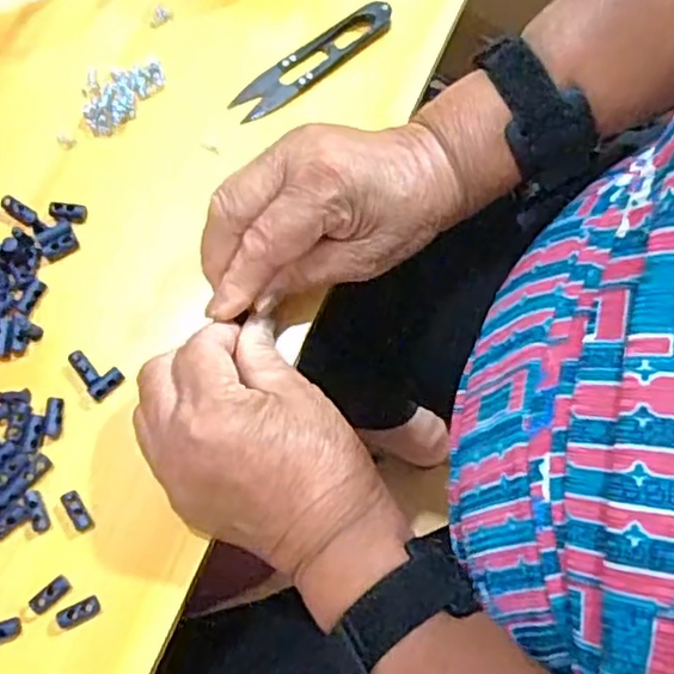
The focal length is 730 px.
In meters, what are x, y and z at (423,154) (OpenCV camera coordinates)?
(0.039, -0.083, 0.336)

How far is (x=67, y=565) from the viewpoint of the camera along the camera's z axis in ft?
1.09

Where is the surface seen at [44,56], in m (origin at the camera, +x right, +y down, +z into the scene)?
(-0.161, -0.154, 0.404)

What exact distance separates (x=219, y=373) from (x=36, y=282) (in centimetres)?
12.6

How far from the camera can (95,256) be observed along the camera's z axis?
1.231ft

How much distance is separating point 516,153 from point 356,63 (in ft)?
0.40

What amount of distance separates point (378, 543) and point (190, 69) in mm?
276

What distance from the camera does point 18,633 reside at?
0.32 meters

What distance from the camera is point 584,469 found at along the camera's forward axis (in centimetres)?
23.3

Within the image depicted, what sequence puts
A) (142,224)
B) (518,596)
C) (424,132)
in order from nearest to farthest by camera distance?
1. (518,596)
2. (424,132)
3. (142,224)

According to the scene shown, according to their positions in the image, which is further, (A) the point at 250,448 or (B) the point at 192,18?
(B) the point at 192,18

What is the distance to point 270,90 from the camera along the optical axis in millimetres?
403

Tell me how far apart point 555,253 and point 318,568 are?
16.3cm

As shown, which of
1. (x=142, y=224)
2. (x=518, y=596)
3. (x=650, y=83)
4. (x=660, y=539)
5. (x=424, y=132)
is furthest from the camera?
(x=142, y=224)

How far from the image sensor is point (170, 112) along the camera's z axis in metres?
0.40

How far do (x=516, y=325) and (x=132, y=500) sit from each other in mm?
194

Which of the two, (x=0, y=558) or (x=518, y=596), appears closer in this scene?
(x=518, y=596)

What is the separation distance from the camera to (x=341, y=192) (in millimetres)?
307

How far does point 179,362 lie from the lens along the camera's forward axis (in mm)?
316

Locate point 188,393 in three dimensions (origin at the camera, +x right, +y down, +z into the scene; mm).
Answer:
(-62, 24, 302)

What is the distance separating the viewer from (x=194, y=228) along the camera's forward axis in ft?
1.25

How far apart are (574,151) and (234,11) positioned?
0.692 feet
